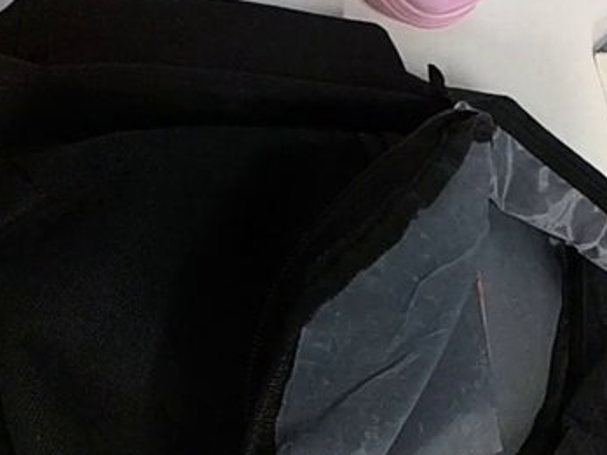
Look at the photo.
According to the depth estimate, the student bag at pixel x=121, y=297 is 17 centimeters from the camera.
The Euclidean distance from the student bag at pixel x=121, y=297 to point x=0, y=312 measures 4 centimeters.
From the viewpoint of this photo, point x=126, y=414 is 17 centimeters away.
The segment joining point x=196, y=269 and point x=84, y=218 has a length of 4 centimeters.
